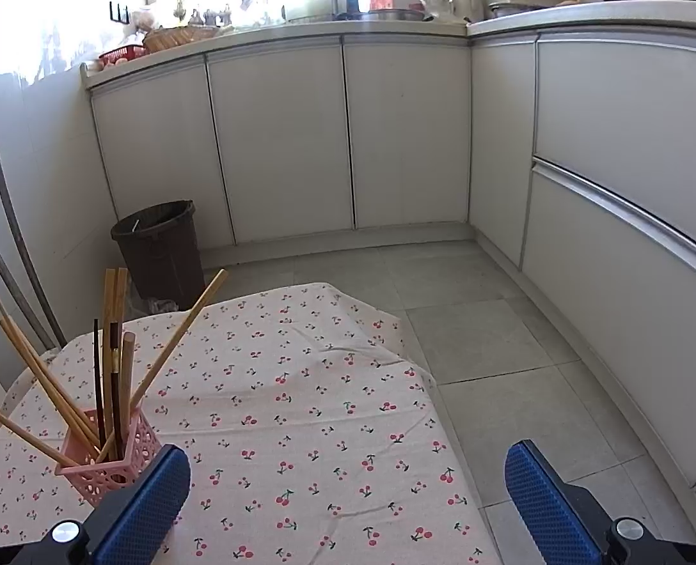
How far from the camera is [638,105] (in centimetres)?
48.1

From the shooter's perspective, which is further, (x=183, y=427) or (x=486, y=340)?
(x=486, y=340)

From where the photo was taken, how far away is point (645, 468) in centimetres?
52.3

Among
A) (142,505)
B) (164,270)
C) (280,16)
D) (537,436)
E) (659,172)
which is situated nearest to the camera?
(142,505)

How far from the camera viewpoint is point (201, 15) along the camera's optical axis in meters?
1.362

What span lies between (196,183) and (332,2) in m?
0.903

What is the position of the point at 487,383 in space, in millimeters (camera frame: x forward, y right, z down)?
(781, 297, 208)

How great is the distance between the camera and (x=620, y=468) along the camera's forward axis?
21.17 inches

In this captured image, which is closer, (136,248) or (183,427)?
(183,427)

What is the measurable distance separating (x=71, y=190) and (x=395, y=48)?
3.359 ft

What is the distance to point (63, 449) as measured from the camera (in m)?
0.245

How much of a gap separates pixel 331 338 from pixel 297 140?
0.841m

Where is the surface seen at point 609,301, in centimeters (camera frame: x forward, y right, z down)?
(65.6, 51.7, 2.1)

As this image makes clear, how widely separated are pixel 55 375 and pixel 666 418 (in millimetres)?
1024

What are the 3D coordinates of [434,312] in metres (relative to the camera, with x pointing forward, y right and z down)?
(1.031, 0.230, 0.076)

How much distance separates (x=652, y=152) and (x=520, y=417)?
1.820ft

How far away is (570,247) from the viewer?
0.776m

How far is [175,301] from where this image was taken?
1056 millimetres

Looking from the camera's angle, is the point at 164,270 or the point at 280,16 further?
the point at 280,16

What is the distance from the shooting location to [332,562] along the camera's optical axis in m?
0.255

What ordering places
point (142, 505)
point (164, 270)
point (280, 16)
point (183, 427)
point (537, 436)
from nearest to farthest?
point (142, 505) → point (183, 427) → point (537, 436) → point (164, 270) → point (280, 16)

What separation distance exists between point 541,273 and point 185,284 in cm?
96.7

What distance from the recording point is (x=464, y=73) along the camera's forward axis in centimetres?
110.0
